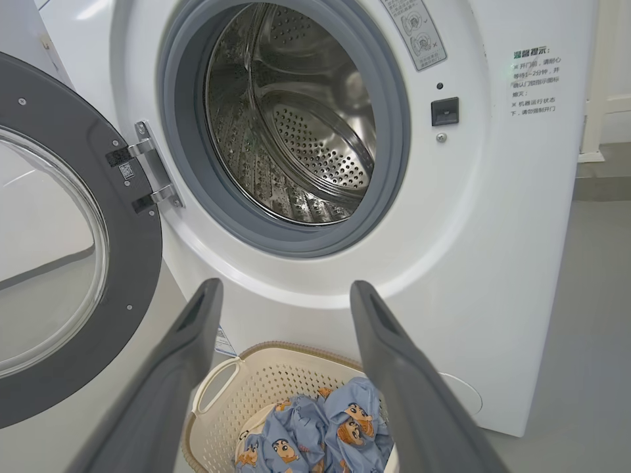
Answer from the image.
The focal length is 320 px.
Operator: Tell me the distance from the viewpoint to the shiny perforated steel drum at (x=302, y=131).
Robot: 70.1 cm.
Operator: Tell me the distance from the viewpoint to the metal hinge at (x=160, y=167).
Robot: 46.1 cm.
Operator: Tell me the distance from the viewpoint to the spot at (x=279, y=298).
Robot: 50.3 cm.
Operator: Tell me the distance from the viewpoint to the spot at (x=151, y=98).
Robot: 40.6 cm.
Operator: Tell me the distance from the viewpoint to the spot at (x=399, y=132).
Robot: 31.2 cm.
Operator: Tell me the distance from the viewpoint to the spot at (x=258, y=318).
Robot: 55.6 cm.
